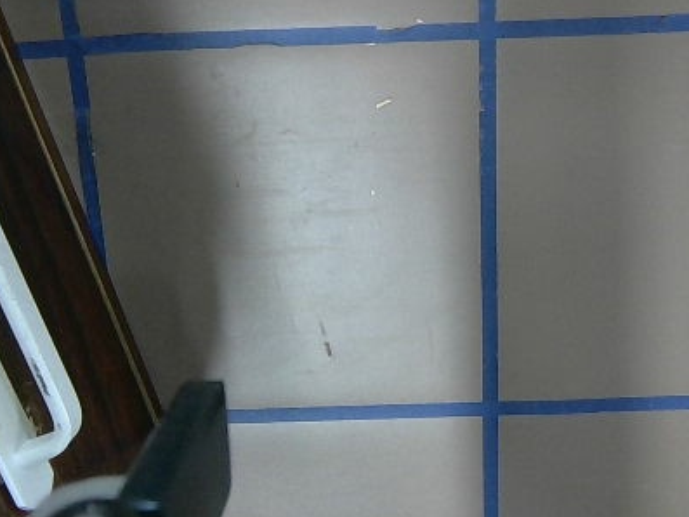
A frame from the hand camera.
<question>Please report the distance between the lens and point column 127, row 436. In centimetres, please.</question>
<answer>47.9</answer>
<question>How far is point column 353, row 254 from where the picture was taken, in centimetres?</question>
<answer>49.0</answer>
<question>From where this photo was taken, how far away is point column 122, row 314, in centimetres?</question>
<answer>50.6</answer>
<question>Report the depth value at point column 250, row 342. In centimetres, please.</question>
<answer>51.2</answer>
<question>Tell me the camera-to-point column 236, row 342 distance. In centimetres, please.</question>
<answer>51.2</answer>
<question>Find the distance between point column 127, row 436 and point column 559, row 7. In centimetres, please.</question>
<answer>34.3</answer>
